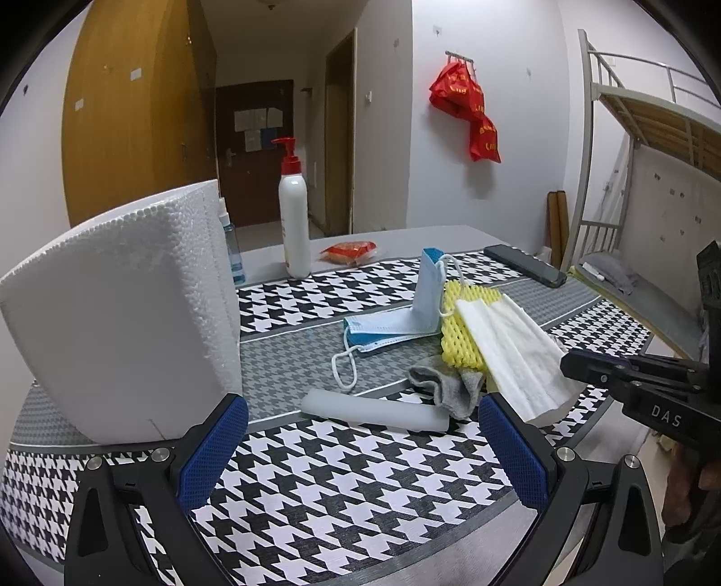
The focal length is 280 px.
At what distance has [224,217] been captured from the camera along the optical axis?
33.3 centimetres

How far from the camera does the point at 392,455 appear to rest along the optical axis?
17.0 cm

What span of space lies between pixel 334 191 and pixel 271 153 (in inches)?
52.90

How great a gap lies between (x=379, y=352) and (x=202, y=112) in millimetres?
3006

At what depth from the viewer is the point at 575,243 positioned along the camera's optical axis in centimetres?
110.7

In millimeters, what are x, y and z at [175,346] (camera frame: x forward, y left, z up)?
(129, 105, -19)

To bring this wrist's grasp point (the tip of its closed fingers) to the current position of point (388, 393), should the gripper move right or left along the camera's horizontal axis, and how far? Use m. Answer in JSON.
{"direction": "right", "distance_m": 0.021}

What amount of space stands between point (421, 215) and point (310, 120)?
8.086 ft

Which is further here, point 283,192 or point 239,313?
point 283,192

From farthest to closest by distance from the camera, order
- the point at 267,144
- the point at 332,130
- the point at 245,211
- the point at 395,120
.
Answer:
the point at 245,211 → the point at 267,144 → the point at 332,130 → the point at 395,120

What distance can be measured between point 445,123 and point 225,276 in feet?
4.884

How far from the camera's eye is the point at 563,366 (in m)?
0.158

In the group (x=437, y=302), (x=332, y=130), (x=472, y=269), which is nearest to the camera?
(x=437, y=302)

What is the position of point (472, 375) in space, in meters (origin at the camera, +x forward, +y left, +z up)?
(0.191, -0.082, -0.046)

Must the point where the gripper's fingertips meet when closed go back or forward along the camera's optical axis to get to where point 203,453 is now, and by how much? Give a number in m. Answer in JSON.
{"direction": "back", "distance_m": 0.061}

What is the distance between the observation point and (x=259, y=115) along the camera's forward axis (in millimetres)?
2762

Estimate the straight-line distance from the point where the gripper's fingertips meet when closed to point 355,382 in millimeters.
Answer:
96

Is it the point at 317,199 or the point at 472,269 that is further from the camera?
the point at 317,199

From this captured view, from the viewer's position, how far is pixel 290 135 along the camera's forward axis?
3076mm

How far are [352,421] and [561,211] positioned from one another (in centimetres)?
248.0

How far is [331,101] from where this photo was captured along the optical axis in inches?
83.56

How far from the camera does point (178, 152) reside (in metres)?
1.256

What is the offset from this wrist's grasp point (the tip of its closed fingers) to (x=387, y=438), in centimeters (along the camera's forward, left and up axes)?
(5.2, -1.8, -5.3)

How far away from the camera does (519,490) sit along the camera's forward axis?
0.065 m

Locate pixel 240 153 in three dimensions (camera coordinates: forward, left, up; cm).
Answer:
(296.2, 160.4, 210.5)

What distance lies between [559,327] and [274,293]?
0.379 m

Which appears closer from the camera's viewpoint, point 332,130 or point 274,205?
point 332,130
